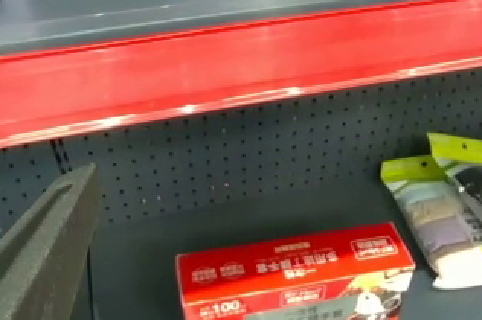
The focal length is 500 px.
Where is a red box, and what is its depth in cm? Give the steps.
Pixel: (296, 293)
Opposite edges: (183, 313), (411, 276)
Size in the image = sqrt((411 - 183)**2 + (313 - 276)**2) = 231 px
Physical size ~ 23.3 cm
Depth = focal length * physical size / size in the image = 500 * 23.3 / 231 = 50.4 cm
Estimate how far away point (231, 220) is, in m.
0.74
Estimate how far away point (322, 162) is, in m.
0.76
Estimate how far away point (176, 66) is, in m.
0.24
